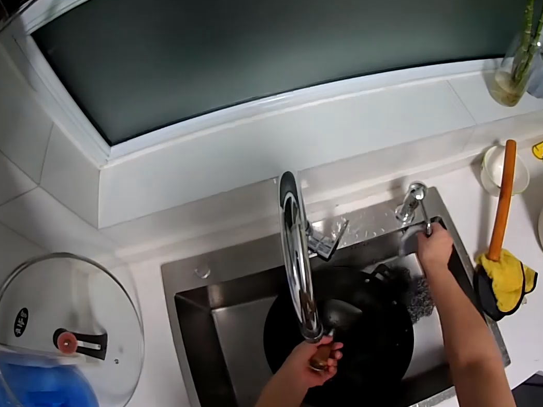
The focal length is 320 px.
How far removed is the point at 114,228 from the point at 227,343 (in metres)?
0.39

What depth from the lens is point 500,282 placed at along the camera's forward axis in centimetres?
49.7

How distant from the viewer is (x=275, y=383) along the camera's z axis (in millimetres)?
425

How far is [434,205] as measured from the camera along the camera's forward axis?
64.0 centimetres

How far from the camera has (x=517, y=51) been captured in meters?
0.47

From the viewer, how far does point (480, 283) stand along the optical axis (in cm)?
53.6

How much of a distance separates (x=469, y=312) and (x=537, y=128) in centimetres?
62.4

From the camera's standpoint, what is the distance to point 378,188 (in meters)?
0.67

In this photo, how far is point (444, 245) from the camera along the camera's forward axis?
0.54 metres

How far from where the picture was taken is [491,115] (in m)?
0.55

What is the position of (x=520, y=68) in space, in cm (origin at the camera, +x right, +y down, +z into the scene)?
(52.0, -29.1, 48.1)

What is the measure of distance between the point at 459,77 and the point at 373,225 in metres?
0.40

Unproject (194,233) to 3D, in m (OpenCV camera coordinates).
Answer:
(-0.160, 0.061, 0.644)

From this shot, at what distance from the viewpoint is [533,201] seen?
0.58 m

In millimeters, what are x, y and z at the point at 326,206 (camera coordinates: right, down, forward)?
(116, 6, 666)
